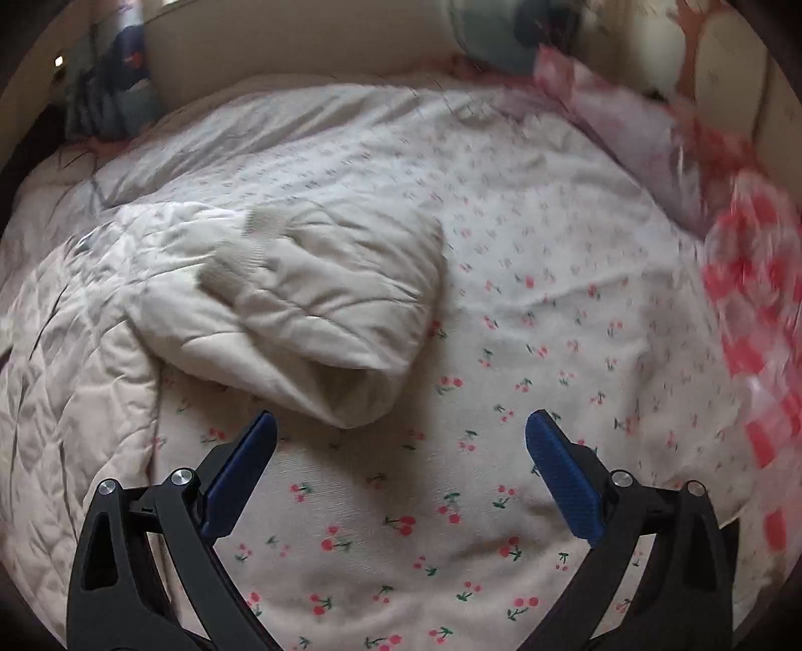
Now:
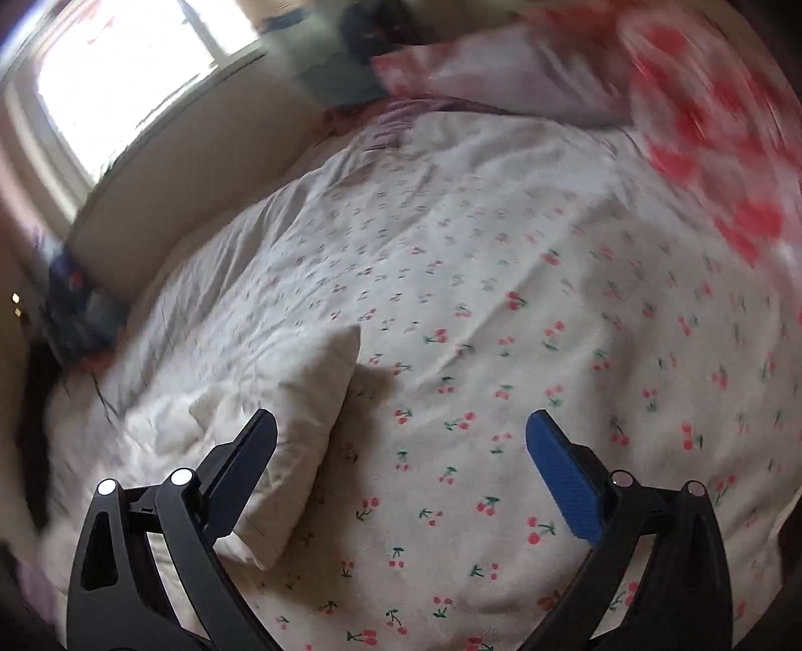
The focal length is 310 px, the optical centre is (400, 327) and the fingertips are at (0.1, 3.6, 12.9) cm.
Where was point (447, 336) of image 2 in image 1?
[534, 285]
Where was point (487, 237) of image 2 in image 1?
[576, 237]
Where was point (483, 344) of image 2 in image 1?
[563, 306]
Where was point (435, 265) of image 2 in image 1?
[529, 230]
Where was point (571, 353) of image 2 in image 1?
[623, 346]
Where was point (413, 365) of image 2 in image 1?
[503, 290]
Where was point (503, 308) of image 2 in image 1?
[583, 290]
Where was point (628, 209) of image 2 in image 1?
[675, 287]
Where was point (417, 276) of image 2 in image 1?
[513, 229]
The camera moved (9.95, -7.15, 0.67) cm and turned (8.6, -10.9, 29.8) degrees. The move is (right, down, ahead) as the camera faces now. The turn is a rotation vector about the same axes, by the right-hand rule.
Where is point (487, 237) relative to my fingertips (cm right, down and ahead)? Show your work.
Match in image 1: (576, 237)
Lens distortion: too large to triangulate
Estimated depth: about 24.7 cm
Right of the camera: about 7.4 cm
Down from the camera: about -7.7 cm
From the fingertips = (right, down, depth) - fingertips = (7.4, -7.7, 24.7) - (0.1, 3.6, 12.9) = (7.3, -11.3, 11.8) cm
Would closing now pinch that exact spot? no
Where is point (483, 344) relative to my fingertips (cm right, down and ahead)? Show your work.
Match in image 1: (563, 306)
Lens distortion: too large to triangulate
Estimated depth: about 19.8 cm
Right of the camera = (x - centre x) * depth / focal length = (483 - 400) * 19.8 / 310 = 5.3 cm
Down from the camera = (y - centre y) * depth / focal length = (344 - 327) * 19.8 / 310 = 1.1 cm
From the fingertips = (right, down, depth) - fingertips = (5.3, 1.1, 19.8) - (0.1, 3.6, 12.9) = (5.2, -2.5, 6.9) cm
Would closing now pinch that exact spot? no
